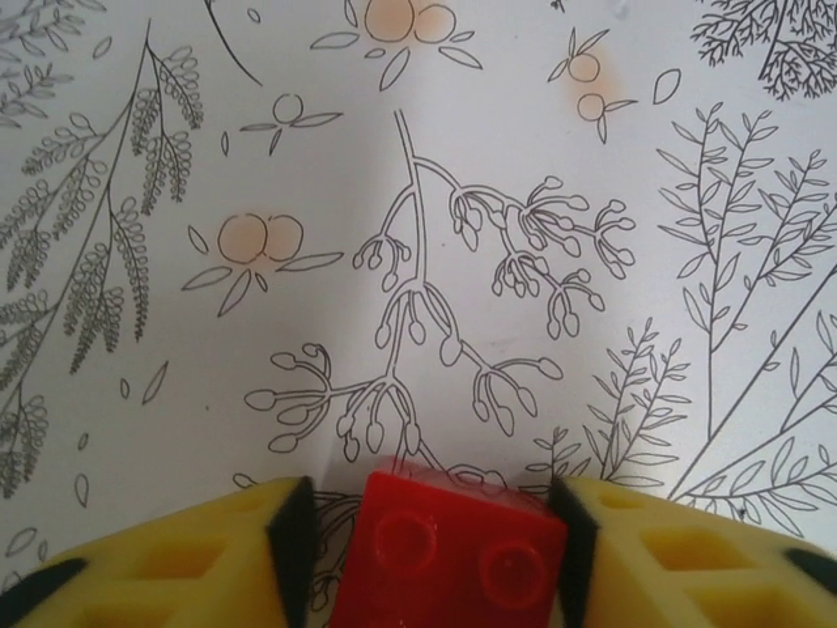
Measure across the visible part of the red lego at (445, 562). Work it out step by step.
Physical span ≈ 3.1 cm
Edges: (351, 540), (555, 588)
Span in pixels = √((555 - 351)² + (588 - 540)²) = 210 px
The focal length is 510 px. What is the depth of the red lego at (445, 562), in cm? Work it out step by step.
Depth = focal length · physical span / span in pixels = 510 · 3.1 / 210 = 7.5 cm
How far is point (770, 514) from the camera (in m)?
0.094
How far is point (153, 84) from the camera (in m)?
0.109
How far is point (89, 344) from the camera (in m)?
0.101
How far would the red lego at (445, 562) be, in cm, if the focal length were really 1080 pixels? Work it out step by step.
Depth = focal length · physical span / span in pixels = 1080 · 3.1 / 210 = 15.9 cm
